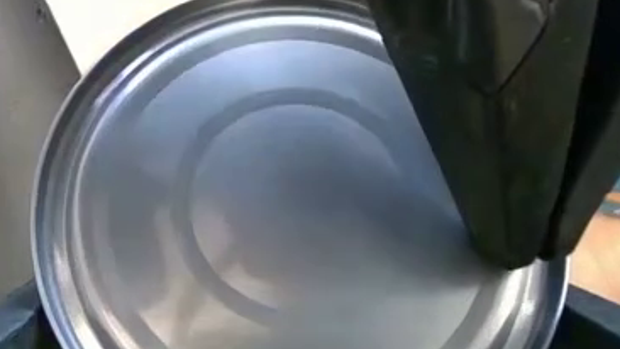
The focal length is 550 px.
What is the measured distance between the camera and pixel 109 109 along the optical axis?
0.09 metres

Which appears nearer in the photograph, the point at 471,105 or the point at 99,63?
the point at 471,105

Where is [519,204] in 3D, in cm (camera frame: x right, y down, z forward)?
(2.7, 0.4, 7.6)

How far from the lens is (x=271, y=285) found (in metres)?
0.08

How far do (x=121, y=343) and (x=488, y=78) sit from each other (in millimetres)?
61

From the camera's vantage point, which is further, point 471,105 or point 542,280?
point 542,280

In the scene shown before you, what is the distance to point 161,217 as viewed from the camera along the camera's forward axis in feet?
0.28

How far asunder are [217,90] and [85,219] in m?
0.03

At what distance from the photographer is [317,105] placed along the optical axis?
9.2 centimetres

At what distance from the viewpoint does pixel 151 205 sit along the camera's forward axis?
0.09m

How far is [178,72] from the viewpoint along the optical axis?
3.57 inches

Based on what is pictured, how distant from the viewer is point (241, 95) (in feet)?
0.30

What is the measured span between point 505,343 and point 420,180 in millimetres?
27

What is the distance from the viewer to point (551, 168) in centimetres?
7.4

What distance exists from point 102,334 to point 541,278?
0.224 ft

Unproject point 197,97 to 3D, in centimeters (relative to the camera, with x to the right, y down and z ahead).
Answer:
(-1.9, -1.3, 9.0)

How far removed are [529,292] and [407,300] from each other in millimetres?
19

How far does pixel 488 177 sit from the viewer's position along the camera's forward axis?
74 millimetres

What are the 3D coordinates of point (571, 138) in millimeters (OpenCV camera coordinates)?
(32, -4, 72)
